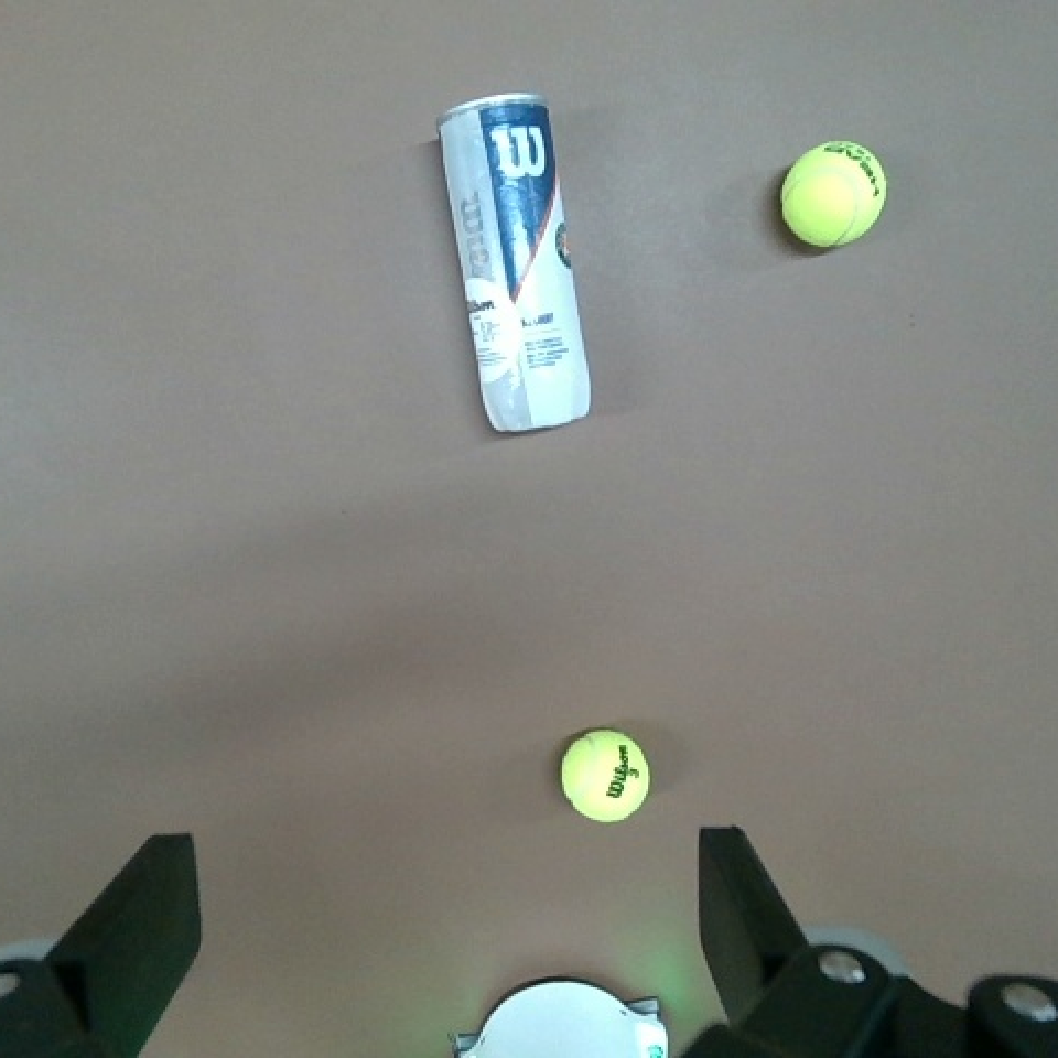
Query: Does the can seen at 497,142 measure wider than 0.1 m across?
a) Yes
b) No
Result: b) No
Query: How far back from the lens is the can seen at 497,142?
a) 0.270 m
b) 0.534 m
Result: b) 0.534 m
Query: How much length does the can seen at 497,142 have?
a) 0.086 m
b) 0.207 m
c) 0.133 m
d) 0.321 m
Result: b) 0.207 m
